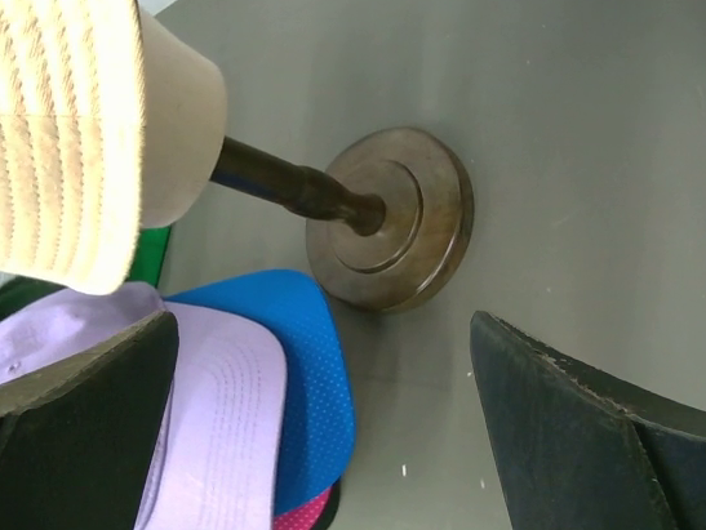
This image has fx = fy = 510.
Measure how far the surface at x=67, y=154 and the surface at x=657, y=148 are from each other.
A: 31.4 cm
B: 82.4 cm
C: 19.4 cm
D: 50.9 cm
A

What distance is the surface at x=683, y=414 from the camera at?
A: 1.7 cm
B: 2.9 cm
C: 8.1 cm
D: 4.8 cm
C

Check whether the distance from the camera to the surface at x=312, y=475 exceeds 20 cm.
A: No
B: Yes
B

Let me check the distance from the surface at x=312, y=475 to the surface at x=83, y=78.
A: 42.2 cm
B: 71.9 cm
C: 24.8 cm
C

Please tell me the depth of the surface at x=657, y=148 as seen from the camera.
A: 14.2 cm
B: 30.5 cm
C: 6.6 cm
B

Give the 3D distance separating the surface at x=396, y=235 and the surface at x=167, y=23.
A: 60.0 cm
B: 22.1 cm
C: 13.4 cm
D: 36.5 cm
A

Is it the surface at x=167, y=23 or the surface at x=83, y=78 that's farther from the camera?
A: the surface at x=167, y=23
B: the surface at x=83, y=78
A

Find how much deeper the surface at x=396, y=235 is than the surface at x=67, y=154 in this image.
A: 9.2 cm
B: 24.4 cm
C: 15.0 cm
B

